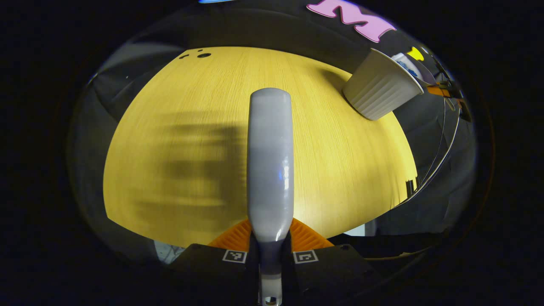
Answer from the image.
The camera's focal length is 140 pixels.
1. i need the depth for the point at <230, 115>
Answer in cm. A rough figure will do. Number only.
23
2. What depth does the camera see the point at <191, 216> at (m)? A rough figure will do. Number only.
0.16
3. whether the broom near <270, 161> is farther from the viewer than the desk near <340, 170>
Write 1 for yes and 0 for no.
0
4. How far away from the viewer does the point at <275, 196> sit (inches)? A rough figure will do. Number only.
4
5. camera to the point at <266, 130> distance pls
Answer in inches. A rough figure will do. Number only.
4
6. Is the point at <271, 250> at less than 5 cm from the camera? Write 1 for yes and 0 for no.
0
